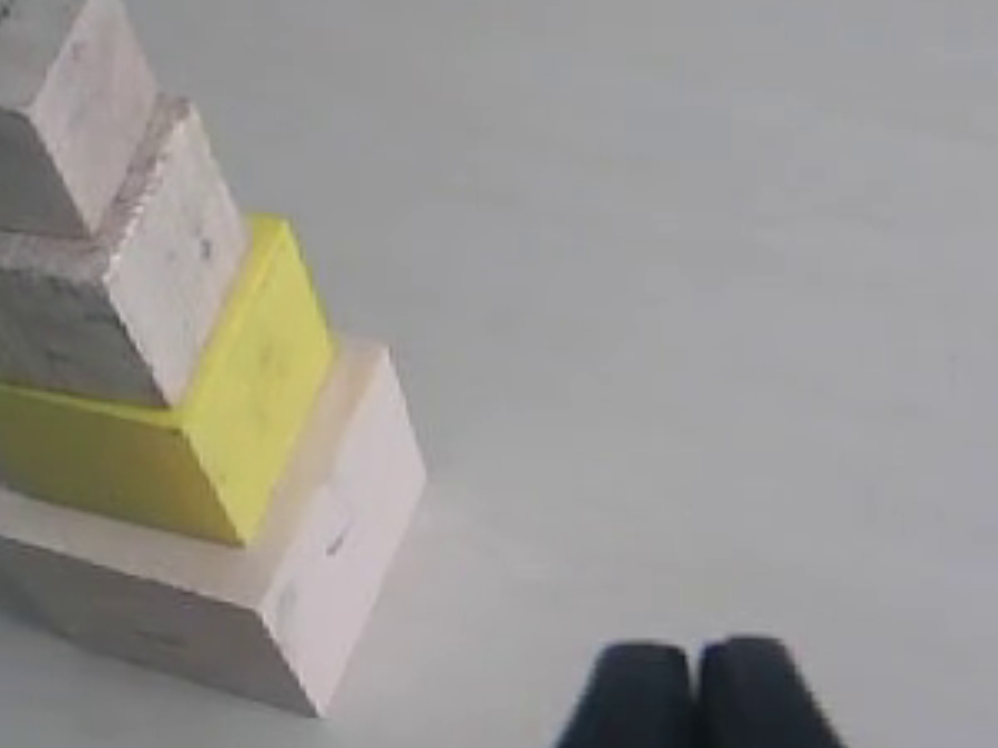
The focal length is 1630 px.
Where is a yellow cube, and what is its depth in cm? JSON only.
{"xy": [194, 470], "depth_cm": 37.6}
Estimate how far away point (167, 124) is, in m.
0.341
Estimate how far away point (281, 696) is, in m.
0.461
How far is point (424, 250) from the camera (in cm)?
56.2
